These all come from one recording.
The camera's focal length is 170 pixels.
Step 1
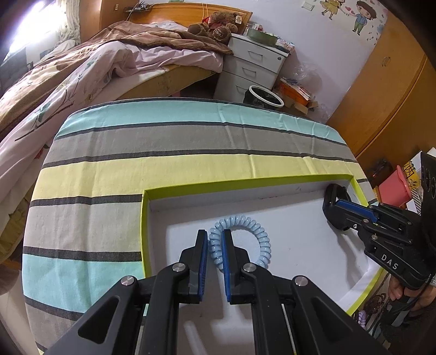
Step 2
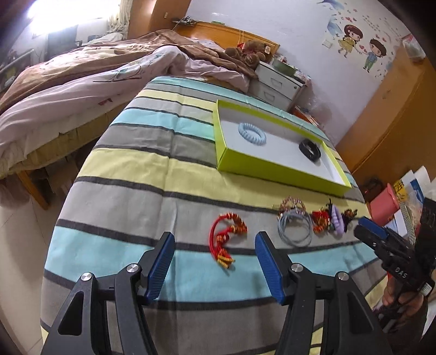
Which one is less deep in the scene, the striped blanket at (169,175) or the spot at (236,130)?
the striped blanket at (169,175)
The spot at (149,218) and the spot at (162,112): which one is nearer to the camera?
the spot at (149,218)
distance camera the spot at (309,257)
169 mm
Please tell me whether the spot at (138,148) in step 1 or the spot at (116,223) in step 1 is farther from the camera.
the spot at (138,148) in step 1
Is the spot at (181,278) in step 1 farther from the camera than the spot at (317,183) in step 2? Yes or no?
no
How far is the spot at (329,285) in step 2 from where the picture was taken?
61 mm
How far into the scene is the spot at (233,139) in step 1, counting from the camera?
204 mm
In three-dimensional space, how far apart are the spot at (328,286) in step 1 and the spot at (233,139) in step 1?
209 mm
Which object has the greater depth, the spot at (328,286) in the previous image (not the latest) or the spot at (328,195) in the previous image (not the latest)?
the spot at (328,195) in the previous image (not the latest)
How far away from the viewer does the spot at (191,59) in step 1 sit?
650 mm
